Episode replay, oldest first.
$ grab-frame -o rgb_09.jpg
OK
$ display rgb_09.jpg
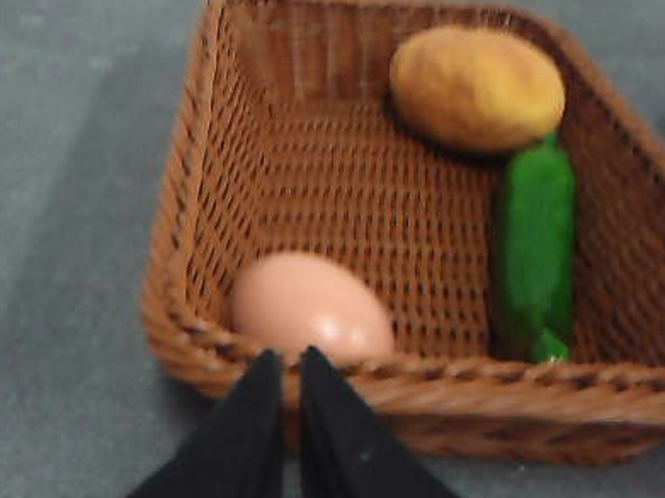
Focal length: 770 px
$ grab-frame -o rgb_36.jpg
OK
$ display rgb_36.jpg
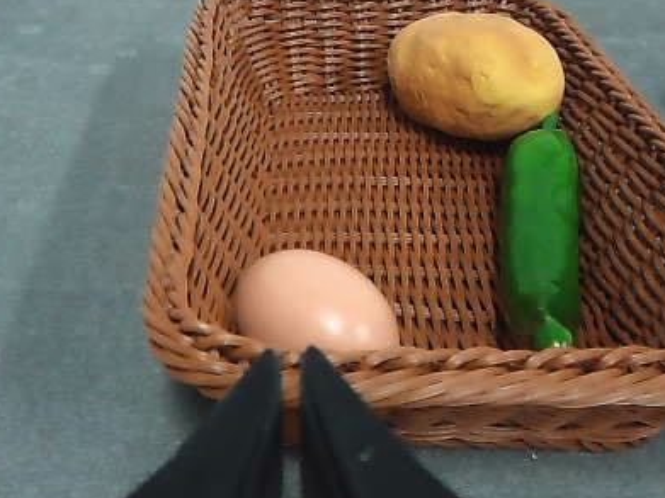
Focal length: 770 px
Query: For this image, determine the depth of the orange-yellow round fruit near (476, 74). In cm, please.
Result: roughly 34.9 cm
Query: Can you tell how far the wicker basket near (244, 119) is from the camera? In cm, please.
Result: roughly 36.3 cm
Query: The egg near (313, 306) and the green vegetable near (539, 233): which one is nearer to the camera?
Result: the egg
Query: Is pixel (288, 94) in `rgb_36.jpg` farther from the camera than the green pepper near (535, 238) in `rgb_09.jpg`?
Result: yes
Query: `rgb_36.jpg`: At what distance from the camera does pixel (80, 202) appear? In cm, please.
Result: roughly 35.5 cm
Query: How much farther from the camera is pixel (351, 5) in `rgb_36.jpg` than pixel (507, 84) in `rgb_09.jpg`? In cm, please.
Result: 6.7 cm
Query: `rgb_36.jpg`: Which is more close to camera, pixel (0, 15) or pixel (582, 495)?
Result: pixel (582, 495)
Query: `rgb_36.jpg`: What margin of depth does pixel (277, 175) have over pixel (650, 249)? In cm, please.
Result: roughly 7.9 cm
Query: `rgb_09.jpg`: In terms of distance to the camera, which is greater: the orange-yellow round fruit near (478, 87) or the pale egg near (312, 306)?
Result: the orange-yellow round fruit
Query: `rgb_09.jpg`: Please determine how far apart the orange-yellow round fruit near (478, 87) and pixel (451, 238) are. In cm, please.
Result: roughly 7.1 cm
